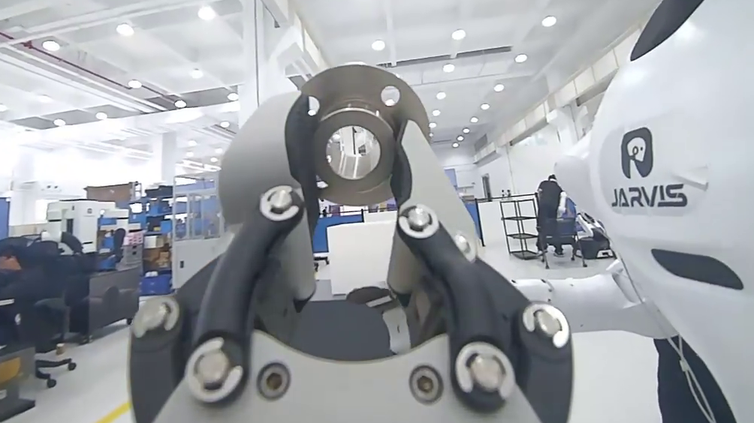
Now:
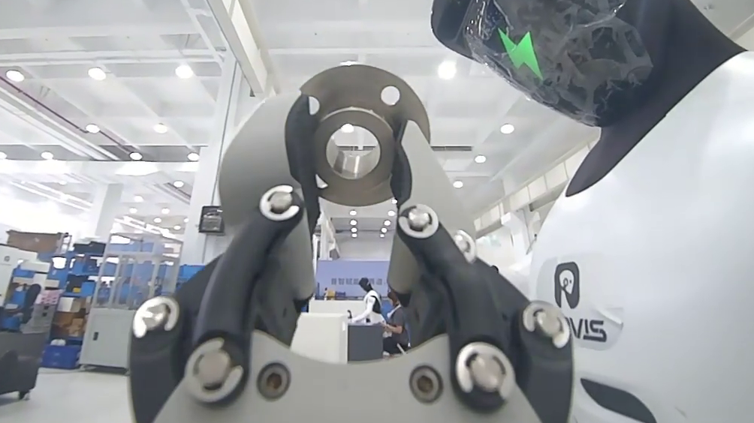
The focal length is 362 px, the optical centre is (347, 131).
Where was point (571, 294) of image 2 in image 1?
[643, 162]
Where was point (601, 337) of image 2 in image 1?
[681, 201]
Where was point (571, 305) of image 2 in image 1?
[643, 173]
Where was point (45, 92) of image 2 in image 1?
[83, 56]
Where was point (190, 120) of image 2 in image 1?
[222, 61]
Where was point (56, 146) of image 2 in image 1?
[107, 106]
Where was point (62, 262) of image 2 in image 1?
[139, 207]
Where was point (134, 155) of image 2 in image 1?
[179, 103]
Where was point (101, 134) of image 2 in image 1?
[144, 88]
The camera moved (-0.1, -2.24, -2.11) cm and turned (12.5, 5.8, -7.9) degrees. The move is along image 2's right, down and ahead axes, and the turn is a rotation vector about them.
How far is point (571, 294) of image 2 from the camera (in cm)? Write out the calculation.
Match in image 1: (643, 162)
Lens distortion: too large to triangulate
Estimated depth ~ 24.3 cm
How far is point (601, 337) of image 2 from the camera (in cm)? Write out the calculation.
Match in image 1: (681, 201)
Lens distortion: too large to triangulate
Estimated depth ~ 21.2 cm
